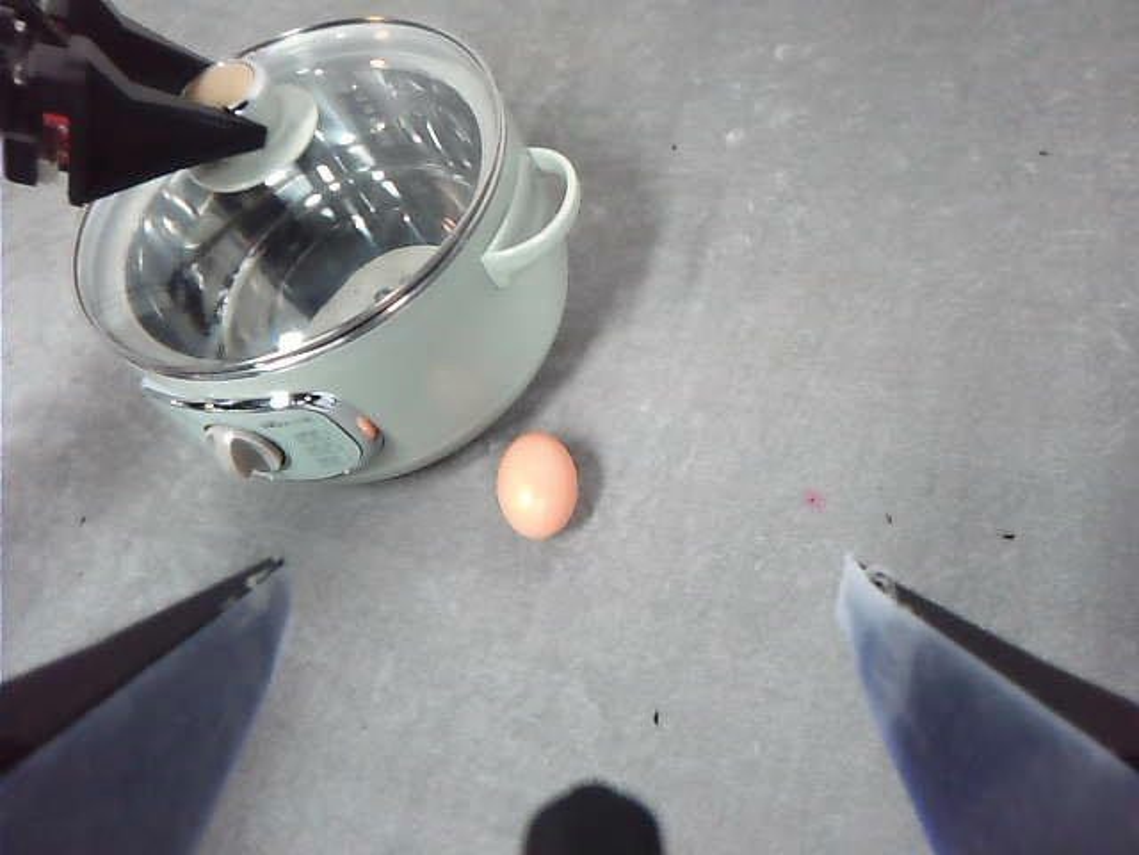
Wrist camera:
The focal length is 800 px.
The egg is roughly 4 cm across.
In this image, the depth of the egg is roughly 41 cm.
